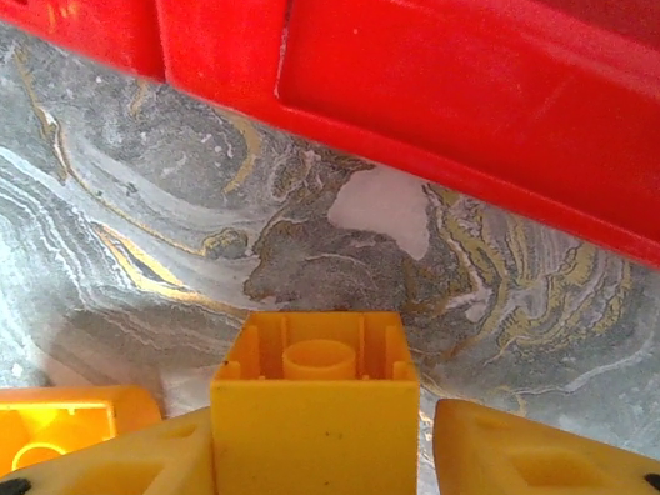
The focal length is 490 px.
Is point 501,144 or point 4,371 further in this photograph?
point 4,371

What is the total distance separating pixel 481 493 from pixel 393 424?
15mm

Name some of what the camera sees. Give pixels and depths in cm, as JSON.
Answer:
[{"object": "tray", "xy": [493, 66], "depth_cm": 5.0}]

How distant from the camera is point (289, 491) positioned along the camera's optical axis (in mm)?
74

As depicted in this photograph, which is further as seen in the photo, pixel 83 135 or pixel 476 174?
pixel 83 135

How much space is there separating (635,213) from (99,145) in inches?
3.72

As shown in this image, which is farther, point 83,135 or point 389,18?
point 83,135

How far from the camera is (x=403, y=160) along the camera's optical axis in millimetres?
64

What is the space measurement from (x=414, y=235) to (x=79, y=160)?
7.0cm

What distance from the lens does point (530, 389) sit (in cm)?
10.6

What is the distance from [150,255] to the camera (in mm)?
102

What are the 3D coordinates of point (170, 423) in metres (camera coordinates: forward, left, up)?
(0.082, 0.027, -0.029)

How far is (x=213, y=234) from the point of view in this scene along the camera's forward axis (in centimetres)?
10.1

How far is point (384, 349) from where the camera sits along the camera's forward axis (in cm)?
9.3

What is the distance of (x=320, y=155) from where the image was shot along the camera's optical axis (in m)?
0.10

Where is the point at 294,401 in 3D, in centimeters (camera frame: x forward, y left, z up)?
(7.1, 0.5, -2.3)

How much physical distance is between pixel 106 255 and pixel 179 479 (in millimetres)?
55

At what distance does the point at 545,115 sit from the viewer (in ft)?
0.18
